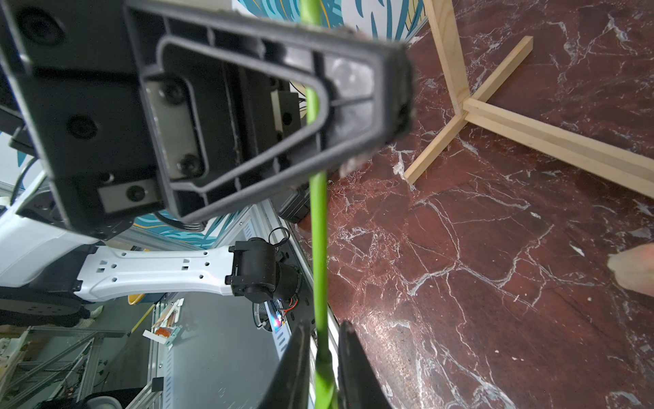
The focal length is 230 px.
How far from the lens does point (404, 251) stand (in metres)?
0.368

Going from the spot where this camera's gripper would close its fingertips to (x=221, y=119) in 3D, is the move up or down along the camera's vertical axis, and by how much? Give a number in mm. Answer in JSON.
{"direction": "up", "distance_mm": 77}

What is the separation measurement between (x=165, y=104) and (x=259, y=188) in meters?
0.041

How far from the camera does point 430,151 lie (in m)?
0.380

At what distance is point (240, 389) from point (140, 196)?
0.506m

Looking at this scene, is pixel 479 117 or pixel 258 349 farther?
pixel 258 349

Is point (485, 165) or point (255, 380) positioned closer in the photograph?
point (485, 165)

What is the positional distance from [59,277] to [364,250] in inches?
16.85

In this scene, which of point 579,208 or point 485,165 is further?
point 485,165

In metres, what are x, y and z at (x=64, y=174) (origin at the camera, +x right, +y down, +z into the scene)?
(-0.077, -0.007, 0.068)

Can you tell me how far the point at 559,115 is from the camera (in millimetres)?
311

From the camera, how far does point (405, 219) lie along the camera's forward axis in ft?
1.269

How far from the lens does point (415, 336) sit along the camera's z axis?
1.033 ft

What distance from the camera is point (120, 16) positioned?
0.216 feet

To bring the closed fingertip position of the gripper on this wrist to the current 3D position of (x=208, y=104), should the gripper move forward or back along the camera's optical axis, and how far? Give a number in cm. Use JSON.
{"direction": "back", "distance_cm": 2.0}

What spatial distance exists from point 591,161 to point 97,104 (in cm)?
41.7

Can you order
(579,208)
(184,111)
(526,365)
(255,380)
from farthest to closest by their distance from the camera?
(255,380), (579,208), (526,365), (184,111)

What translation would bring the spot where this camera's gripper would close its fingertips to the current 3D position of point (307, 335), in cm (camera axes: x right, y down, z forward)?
(-0.6, -0.5, -1.1)

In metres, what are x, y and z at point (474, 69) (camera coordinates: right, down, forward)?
(0.278, -0.224, 0.416)

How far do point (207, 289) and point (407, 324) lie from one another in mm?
299

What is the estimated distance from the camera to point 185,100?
0.245 ft

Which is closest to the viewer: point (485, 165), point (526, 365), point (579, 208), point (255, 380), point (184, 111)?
point (184, 111)

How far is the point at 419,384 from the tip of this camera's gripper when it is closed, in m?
0.287

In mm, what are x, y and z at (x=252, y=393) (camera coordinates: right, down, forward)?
(-127, 333, 427)

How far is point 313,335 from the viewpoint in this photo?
408 mm

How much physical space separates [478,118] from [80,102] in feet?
1.433

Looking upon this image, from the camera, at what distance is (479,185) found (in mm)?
339
